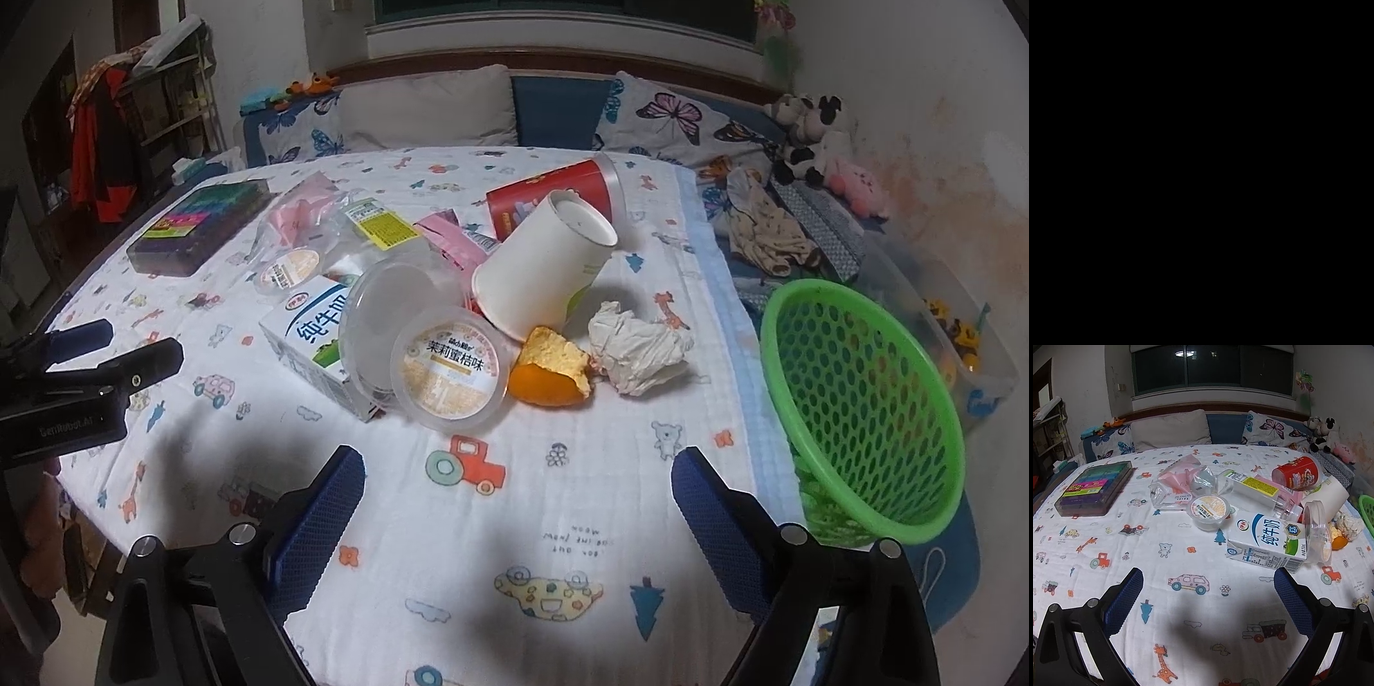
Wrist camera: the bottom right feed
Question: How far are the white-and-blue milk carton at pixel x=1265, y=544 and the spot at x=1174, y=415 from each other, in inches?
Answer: The distance is about 48.1 inches.

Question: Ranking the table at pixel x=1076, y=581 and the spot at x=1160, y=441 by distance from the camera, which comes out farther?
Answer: That would be the spot at x=1160, y=441.

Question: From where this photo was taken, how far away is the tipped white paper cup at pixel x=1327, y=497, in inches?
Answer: It's 8.5 inches away.

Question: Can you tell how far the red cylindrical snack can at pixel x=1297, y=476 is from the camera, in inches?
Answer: About 12.1 inches.

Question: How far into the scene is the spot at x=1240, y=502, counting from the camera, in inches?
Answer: I'd estimate 12.4 inches.

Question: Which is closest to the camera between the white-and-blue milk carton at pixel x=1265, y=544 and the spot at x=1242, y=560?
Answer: The white-and-blue milk carton at pixel x=1265, y=544 is closer to the camera.

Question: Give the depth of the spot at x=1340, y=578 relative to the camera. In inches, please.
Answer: Approximately 6.8 inches.

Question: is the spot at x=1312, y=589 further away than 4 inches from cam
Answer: Yes

